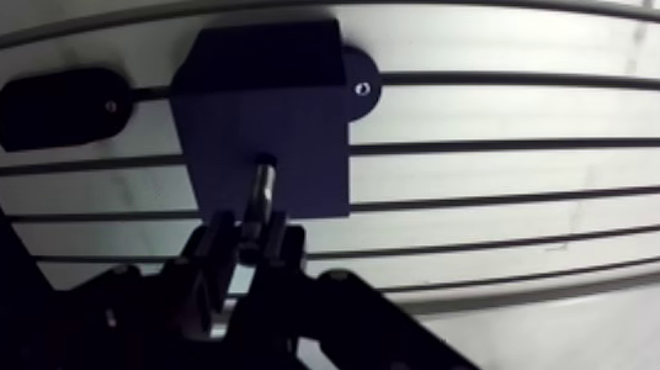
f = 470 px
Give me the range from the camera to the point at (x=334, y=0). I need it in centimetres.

about 23.4 centimetres

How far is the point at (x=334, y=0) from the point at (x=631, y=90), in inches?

about 8.1 inches

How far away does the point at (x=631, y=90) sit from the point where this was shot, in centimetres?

about 26.5 centimetres

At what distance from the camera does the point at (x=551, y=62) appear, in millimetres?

about 252 millimetres

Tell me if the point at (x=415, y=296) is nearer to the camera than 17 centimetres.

no

